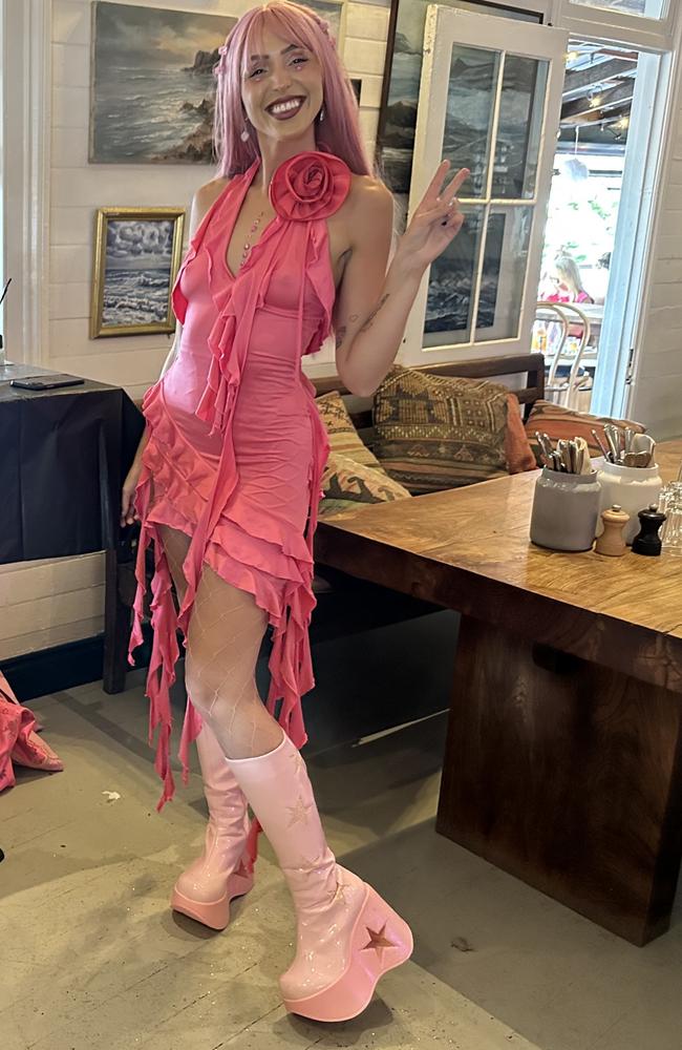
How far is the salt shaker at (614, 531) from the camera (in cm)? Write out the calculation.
Opposite edges: (618, 506), (606, 557)
True size ~ 12.0 cm
Size in pixels = sqrt((618 - 606)**2 + (557 - 506)**2) = 52 px
Focal length ~ 1200 px
Distance = focal length * true size / size in pixels = 1200 * 12.0 / 52 = 276.9 cm
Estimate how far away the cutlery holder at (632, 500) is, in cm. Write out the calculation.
Opposite edges: (627, 466), (627, 543)
True size ~ 18.2 cm
Size in pixels = 543 - 466 = 77 px
Distance = focal length * true size / size in pixels = 1200 * 18.2 / 77 = 283.6 cm
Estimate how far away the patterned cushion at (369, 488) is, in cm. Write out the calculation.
Opposite edges: (320, 513), (409, 493)
True size ~ 26.9 cm
Size in pixels = sqrt((409 - 320)**2 + (513 - 493)**2) = 91 px
Distance = focal length * true size / size in pixels = 1200 * 26.9 / 91 = 354.7 cm
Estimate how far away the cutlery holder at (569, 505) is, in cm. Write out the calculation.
Opposite edges: (565, 472), (565, 553)
True size ~ 18.4 cm
Size in pixels = 553 - 472 = 81 px
Distance = focal length * true size / size in pixels = 1200 * 18.4 / 81 = 272.6 cm
